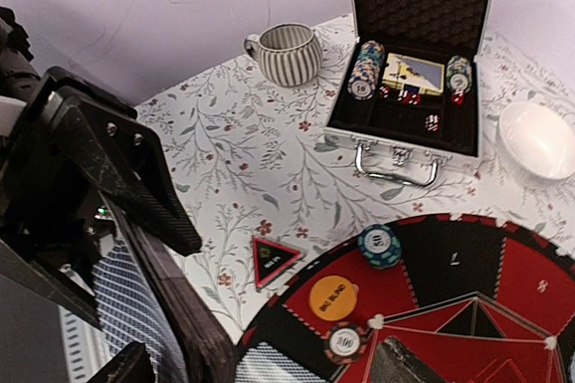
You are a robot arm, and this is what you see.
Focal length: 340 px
Calculate the gripper-frame translation, excluding approach, that aligns the gripper with the striped mug. Answer in millimeters. Answer: Right 42 mm, then up 64 mm.
What depth does the camera see the striped mug at? Answer in millimeters. Answer: ~457 mm.
